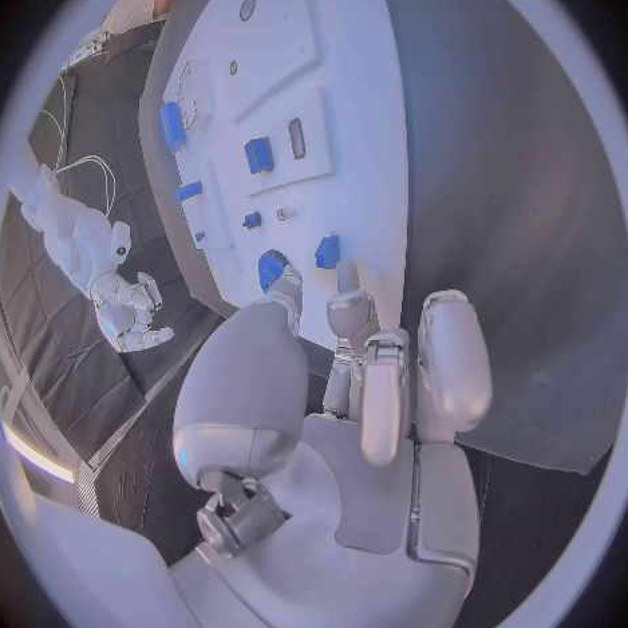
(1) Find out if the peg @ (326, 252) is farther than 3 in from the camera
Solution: Yes
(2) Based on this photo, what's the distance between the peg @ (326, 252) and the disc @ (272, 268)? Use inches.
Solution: Roughly 3.3 in in a straight line.
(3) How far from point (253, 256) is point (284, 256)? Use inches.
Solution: Looks like 2.4 in.
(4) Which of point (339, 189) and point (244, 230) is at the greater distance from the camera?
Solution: My answer is point (244, 230).
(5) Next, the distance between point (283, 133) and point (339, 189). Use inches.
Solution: 2.3 in
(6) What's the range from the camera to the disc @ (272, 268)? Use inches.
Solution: The disc @ (272, 268) sits about 7.8 in away.
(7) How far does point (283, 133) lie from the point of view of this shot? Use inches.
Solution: 4.5 in or so.
